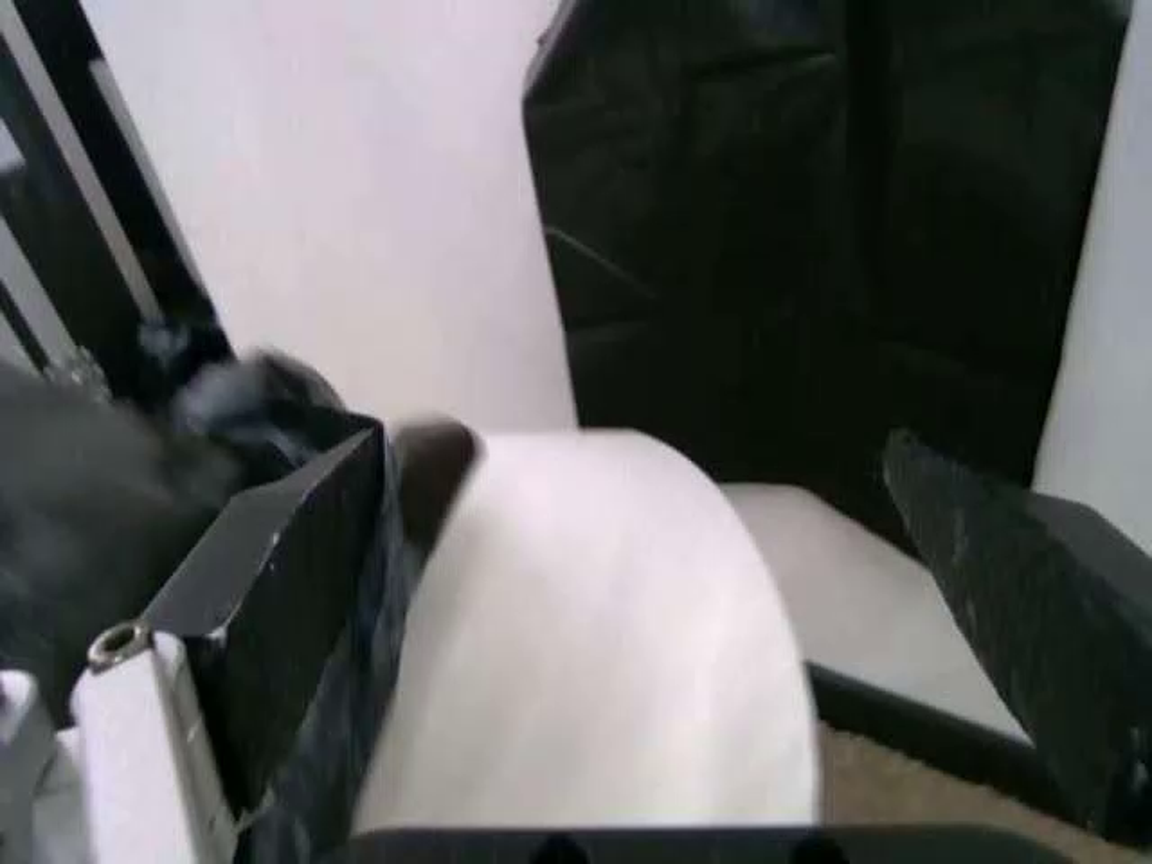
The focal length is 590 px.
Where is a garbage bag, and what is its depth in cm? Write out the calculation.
Position in the image: (814, 206)
Edges: (553, 270), (1075, 270)
Size in pixels = 1075 - 553 = 522 px
Physical size ≈ 29.3 cm
Depth = focal length · physical size / size in pixels = 590 · 29.3 / 522 = 33.1 cm
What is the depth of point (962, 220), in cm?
28.8
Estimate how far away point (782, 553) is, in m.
0.494
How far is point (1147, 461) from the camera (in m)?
0.330
